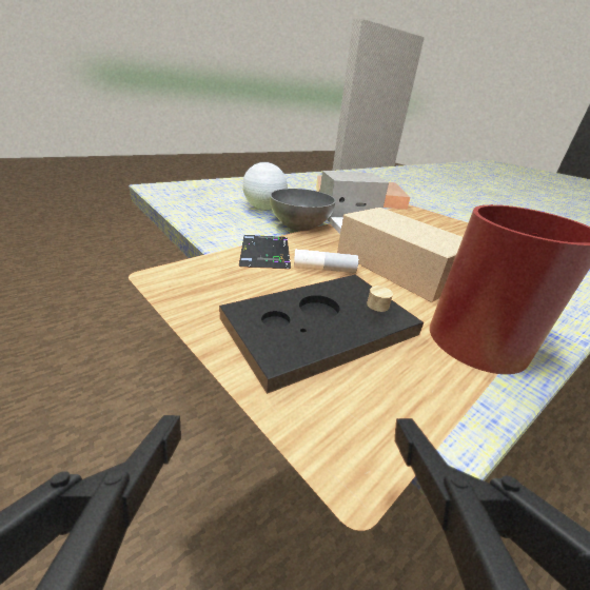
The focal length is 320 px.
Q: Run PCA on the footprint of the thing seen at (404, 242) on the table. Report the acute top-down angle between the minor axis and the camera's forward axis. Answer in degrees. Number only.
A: 51
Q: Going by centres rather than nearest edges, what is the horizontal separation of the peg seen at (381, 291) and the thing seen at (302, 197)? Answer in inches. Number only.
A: 8.5
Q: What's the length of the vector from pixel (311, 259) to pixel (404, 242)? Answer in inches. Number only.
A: 3.6
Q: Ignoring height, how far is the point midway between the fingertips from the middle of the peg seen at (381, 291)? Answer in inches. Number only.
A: 6.2
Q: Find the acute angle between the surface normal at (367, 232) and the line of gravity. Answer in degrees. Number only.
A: 90
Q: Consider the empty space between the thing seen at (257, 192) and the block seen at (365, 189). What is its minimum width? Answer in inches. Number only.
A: 2.1
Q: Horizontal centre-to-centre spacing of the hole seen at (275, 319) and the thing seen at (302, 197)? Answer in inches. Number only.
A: 9.3
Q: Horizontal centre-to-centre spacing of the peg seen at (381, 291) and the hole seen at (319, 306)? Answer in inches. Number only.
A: 1.9
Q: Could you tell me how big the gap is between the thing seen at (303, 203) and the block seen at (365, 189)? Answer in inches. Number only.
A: 0.4
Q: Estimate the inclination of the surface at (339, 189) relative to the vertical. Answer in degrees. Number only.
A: 0
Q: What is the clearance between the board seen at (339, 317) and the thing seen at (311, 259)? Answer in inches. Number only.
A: 0.8
